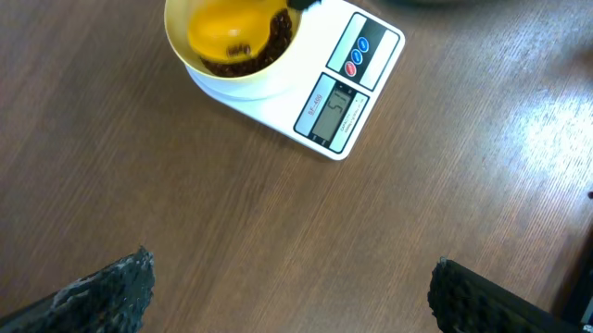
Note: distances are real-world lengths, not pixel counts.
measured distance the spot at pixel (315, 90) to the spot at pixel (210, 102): 119mm
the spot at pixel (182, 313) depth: 317mm
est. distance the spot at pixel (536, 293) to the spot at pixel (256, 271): 282mm
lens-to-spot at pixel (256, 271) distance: 316mm
